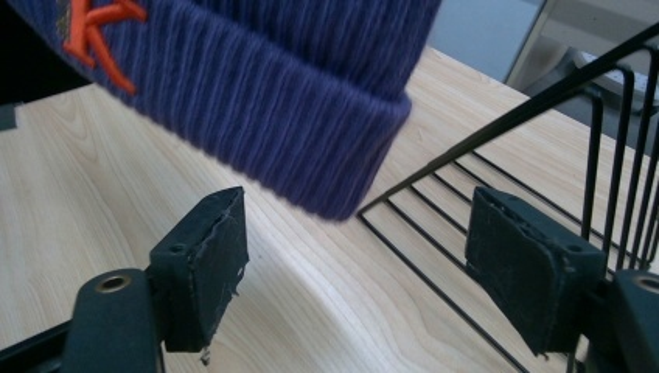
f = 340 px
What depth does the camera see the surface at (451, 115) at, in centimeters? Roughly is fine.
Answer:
The surface at (451, 115) sits about 41 cm away.
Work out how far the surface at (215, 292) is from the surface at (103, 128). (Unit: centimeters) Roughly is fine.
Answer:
approx 37 cm
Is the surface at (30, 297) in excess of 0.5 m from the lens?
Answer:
no
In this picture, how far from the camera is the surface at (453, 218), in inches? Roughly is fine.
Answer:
12 in from the camera.
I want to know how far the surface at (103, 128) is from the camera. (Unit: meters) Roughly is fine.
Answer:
Around 0.36 m.
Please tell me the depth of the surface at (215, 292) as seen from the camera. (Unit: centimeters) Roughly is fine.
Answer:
Estimated at 7 cm.
